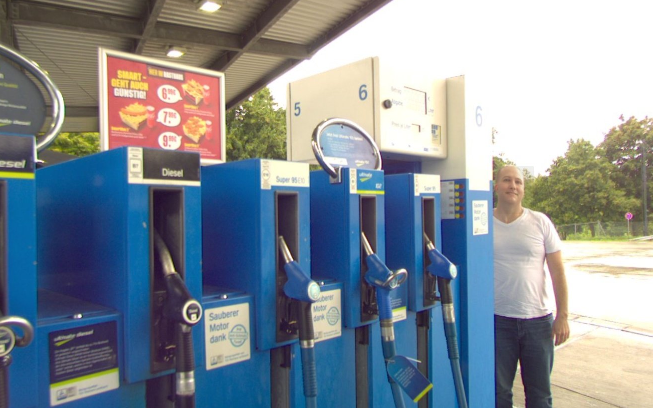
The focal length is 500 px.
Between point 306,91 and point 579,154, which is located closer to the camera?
point 306,91

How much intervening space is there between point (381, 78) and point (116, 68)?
0.95 metres

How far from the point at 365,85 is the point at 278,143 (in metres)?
0.62

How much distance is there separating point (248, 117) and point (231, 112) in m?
0.11

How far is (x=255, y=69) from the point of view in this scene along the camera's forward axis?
152 cm

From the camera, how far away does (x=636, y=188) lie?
184 ft

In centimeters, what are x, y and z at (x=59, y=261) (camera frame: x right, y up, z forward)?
(-122, -25, 214)

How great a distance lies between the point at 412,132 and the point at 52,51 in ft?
3.92

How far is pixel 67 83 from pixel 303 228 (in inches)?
44.8

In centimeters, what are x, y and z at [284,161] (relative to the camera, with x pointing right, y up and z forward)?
(-14, 13, 157)

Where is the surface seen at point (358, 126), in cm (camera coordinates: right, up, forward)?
(11, 27, 185)

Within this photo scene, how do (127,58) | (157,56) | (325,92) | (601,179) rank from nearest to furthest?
(157,56), (127,58), (325,92), (601,179)

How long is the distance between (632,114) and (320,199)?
65.9 m

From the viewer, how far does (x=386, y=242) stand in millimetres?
29460

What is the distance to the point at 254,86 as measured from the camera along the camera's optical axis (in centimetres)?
154

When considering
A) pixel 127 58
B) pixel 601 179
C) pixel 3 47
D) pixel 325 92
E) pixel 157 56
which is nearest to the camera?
pixel 3 47

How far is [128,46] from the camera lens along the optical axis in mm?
1442

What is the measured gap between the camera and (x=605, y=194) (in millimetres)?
51452

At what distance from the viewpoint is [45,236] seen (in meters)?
2.06

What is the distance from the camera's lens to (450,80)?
2.26 metres

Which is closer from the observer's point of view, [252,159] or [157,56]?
[157,56]

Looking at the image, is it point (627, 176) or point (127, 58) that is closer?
point (127, 58)

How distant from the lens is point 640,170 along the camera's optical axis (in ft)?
184
